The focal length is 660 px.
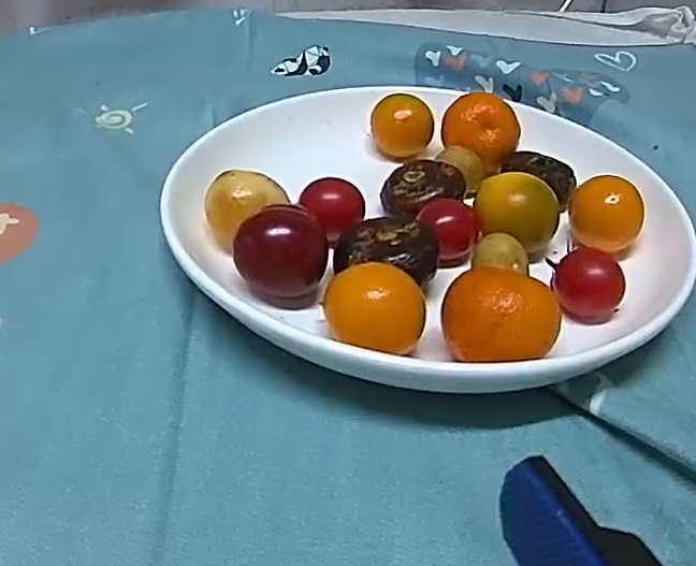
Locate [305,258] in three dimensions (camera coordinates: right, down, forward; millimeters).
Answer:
(-17, -10, 261)

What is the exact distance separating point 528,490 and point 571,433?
0.136 meters

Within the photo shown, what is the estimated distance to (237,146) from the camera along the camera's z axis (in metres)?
0.358

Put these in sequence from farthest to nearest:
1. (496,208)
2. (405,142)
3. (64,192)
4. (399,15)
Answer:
(399,15)
(405,142)
(64,192)
(496,208)

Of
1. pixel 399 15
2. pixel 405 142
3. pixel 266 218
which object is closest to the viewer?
pixel 266 218

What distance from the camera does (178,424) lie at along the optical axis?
228 mm

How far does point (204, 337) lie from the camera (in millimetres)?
264

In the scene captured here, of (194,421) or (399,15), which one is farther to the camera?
(399,15)

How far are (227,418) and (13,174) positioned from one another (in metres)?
0.229

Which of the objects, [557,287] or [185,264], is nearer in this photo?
[185,264]

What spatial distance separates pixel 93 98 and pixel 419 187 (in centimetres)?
26.9

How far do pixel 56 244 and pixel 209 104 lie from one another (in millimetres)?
185

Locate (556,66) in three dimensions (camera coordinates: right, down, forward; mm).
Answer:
(195, -193, 558)

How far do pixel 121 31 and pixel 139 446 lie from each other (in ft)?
1.686

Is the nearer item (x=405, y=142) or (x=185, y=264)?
(x=185, y=264)

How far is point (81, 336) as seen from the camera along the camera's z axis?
0.255 meters

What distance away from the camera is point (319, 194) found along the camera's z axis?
0.989ft

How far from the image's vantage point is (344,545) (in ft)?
0.636

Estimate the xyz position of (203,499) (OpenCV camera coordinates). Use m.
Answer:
(-0.045, 0.071, 0.203)

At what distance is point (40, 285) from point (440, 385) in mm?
183

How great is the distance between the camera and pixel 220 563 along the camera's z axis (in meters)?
0.186

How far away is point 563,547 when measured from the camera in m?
0.095

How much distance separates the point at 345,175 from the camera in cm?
37.7
